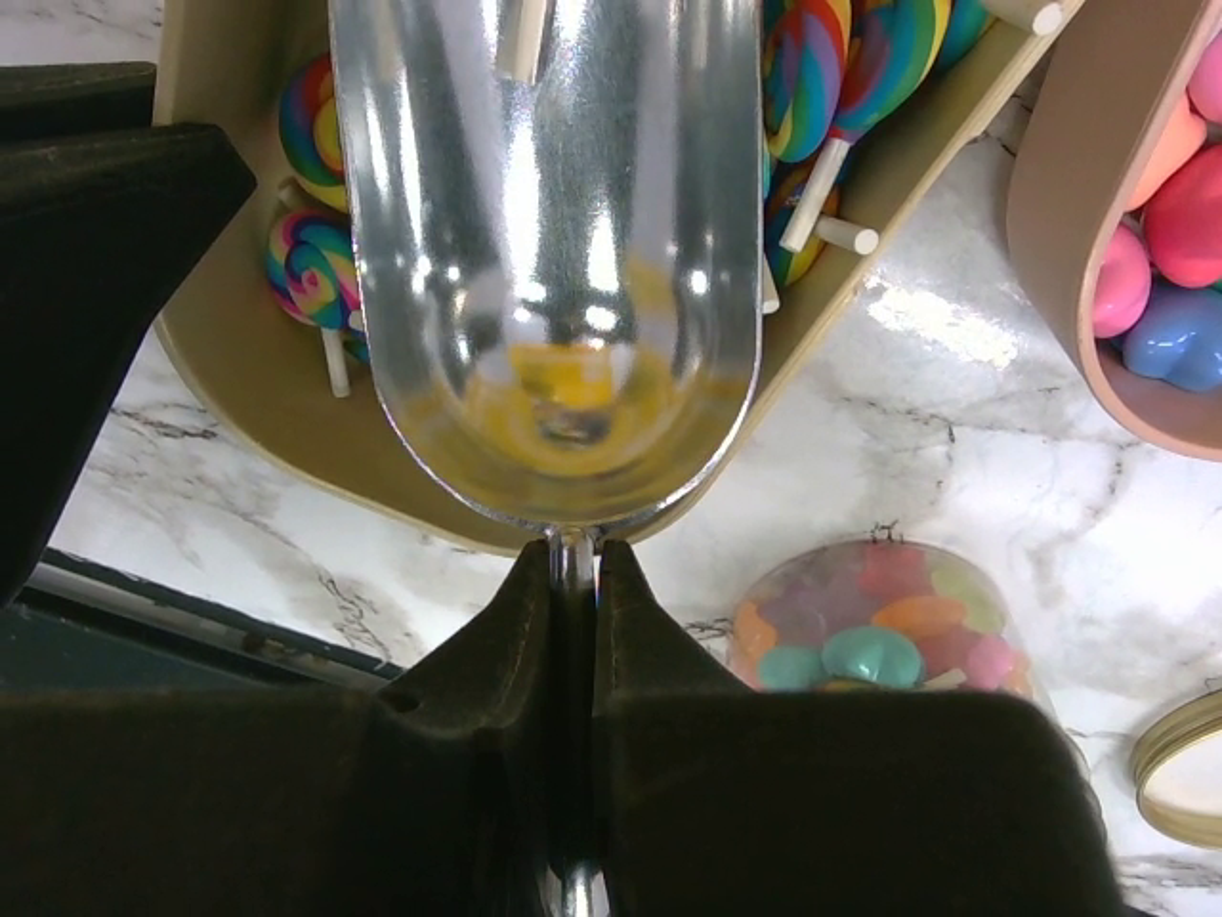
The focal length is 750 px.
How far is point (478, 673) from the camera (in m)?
0.083
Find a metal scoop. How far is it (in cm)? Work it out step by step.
Position in the image: (558, 220)
Edge pixels: (367, 329), (758, 329)
Size in pixels = 758 - 367 = 391 px
Physical size ≈ 5.8 cm
Distance = focal length · physical size / size in pixels = 750 · 5.8 / 391 = 11.1 cm
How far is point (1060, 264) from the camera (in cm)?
11.4
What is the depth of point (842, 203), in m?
0.116
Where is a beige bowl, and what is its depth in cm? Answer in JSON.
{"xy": [1127, 58], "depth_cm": 9.8}
